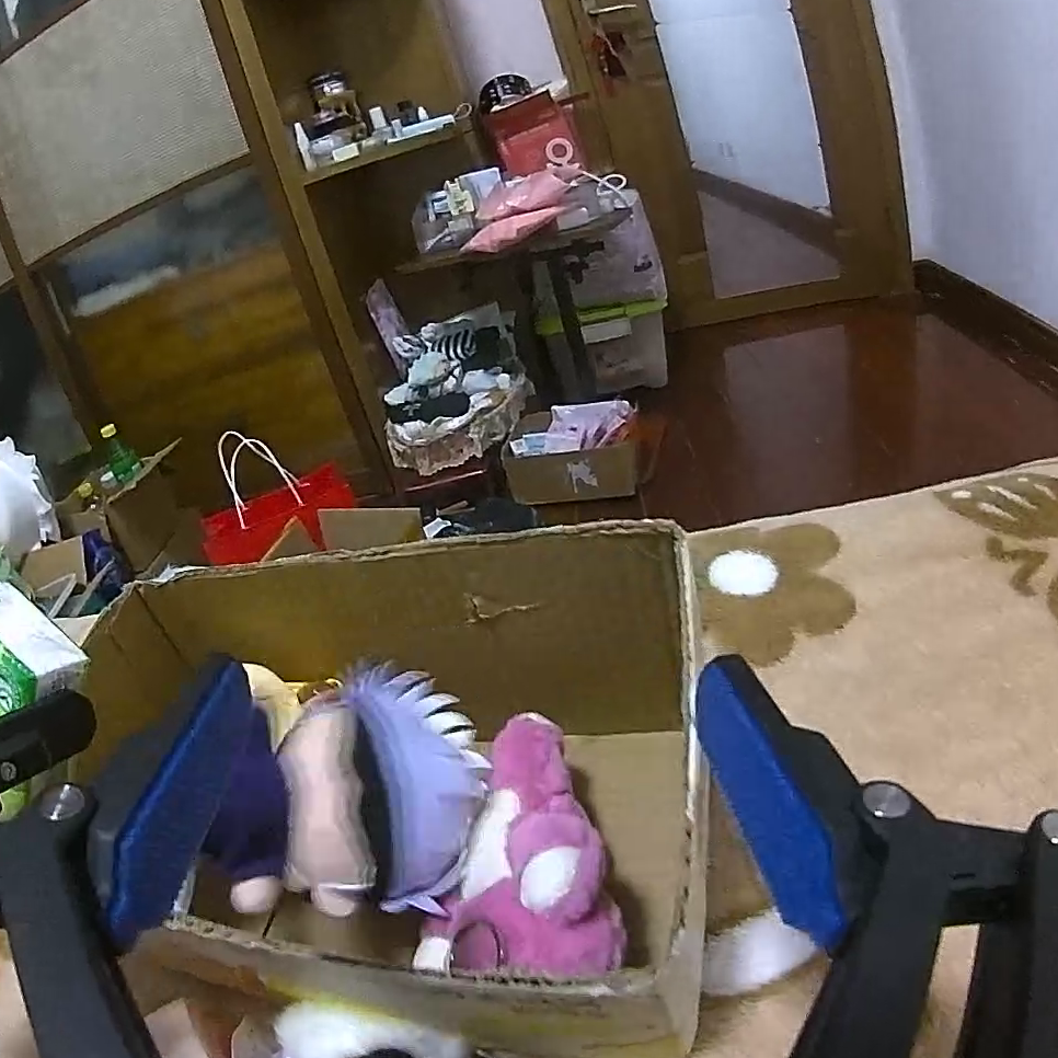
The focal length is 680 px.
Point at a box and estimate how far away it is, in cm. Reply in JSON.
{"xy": [607, 470], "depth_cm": 117.1}
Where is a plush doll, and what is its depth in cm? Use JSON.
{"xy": [528, 905], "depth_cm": 15.4}
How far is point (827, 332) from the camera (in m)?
1.617
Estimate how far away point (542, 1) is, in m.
1.382
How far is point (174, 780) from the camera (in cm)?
8.3
